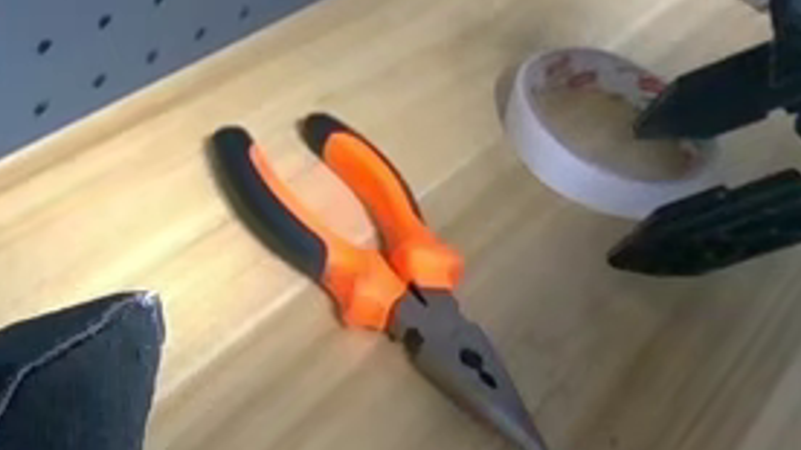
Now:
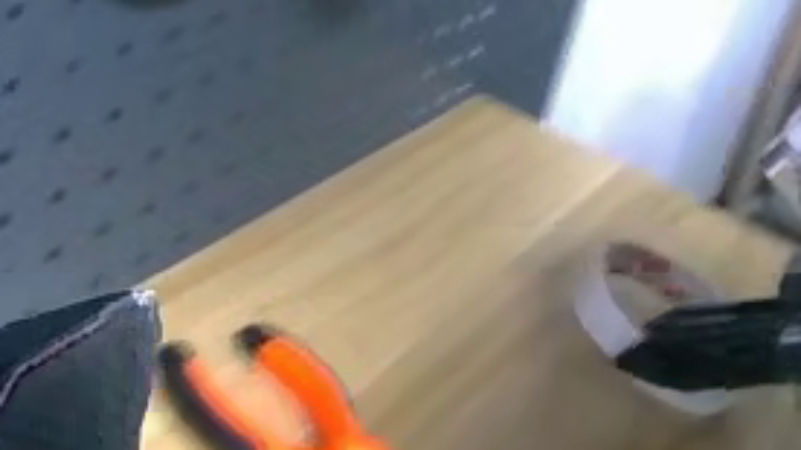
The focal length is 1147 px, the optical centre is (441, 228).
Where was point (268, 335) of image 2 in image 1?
[332, 127]
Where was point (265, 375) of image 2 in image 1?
[329, 171]
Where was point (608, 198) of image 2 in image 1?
[699, 4]
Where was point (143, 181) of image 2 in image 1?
out of view
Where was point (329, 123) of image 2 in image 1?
out of view
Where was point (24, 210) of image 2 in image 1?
out of view
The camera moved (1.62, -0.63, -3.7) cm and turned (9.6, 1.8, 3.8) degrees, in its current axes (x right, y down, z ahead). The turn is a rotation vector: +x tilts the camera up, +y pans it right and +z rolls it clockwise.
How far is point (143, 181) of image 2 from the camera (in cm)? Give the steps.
Match in image 1: out of view, so can't triangulate
Depth by eye ≈ 43.6 cm
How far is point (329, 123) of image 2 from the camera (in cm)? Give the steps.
Match in image 1: out of view, so can't triangulate
Depth by eye ≈ 55.0 cm
